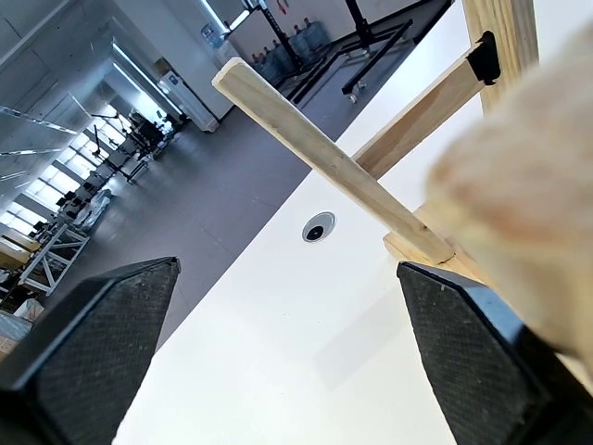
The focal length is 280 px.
[INFO] estimated 3D distance, the point at <363, 335> to the small round grommet at <320, 225>: 17.8 cm
[INFO] range offset the point at <363, 335> behind the point at <69, 322>: 18.9 cm
[INFO] d(the point at <438, 101>, the point at <69, 322>): 20.9 cm
[INFO] range delta the small round grommet at <320, 225> minus the point at <418, 226>: 18.3 cm
[INFO] farther item, the point at <383, 410> vs the point at <140, 279>: the point at <383, 410>
[INFO] depth at the point at <410, 382>: 20.7 cm
[INFO] depth of the point at <438, 101>: 17.6 cm
